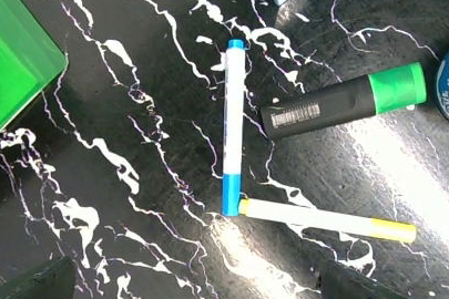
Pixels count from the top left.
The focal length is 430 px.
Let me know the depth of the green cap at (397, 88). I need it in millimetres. Depth: 276 millimetres.
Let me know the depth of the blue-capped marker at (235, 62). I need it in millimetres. Depth: 299 millimetres.
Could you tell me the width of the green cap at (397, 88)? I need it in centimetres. Looks like 3.2 centimetres.
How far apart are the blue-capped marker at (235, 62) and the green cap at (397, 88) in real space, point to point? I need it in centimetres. Approximately 10.8 centimetres.
